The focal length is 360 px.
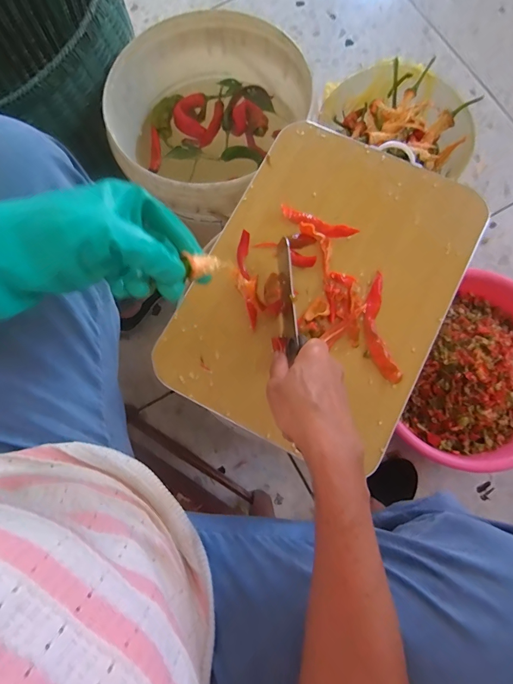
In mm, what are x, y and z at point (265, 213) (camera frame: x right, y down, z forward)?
(12, -166, 470)

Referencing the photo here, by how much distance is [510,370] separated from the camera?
0.673 metres

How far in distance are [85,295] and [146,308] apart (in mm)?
376

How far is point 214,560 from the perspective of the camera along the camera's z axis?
377 millimetres

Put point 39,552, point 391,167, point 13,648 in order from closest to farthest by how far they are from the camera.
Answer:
point 13,648, point 39,552, point 391,167

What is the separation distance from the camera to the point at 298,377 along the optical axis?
1.007 feet

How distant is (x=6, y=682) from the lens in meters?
0.166

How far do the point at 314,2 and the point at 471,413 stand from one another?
1119 mm

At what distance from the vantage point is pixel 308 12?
97.4 centimetres

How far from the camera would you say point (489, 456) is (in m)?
0.660

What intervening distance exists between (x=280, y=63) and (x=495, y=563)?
2.327ft

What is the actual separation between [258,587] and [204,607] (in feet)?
0.171

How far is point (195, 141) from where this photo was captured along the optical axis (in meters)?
0.654

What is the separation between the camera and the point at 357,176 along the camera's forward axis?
47.6 cm

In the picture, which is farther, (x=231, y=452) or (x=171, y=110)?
(x=231, y=452)

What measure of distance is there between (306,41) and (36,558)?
1.202 m

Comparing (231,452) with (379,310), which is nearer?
(379,310)

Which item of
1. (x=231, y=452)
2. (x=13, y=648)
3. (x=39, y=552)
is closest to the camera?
(x=13, y=648)

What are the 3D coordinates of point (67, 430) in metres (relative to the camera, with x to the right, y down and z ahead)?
(-0.201, 0.094, 0.388)

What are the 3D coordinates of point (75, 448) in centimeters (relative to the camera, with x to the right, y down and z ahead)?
(-17.7, 10.4, 35.5)

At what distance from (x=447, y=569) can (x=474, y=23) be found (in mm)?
1298

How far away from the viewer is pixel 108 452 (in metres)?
0.363

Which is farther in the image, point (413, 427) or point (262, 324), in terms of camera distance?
point (413, 427)
